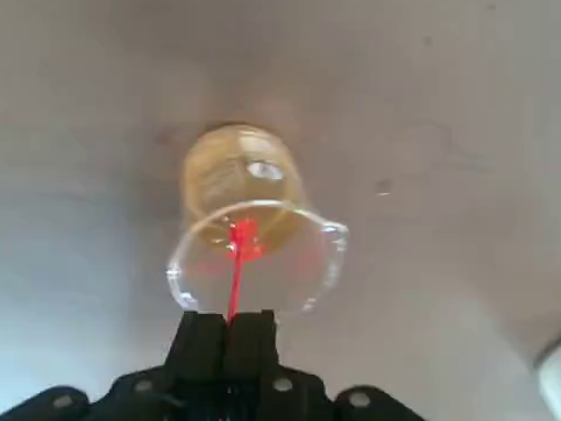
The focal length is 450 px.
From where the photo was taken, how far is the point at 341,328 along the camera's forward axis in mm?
385

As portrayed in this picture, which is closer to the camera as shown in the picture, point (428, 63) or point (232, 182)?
point (232, 182)

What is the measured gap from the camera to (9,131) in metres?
0.247

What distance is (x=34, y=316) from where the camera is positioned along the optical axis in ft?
1.071

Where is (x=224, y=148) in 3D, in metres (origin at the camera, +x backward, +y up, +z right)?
(-0.239, 0.033, -0.030)

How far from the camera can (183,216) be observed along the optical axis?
0.294 metres

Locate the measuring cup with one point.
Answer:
(250, 223)

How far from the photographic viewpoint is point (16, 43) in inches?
8.74

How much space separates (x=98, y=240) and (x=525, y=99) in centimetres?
29.2

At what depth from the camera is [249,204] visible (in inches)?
7.37

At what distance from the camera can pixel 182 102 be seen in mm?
254

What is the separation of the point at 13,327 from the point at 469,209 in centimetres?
34.9

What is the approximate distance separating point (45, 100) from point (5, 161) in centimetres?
4.8

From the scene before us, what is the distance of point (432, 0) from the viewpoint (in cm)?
24.5

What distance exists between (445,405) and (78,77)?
0.459 metres

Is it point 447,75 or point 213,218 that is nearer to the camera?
point 213,218

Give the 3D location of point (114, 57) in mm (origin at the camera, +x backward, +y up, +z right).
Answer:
(-234, 82, -89)

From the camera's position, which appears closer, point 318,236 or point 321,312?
point 318,236
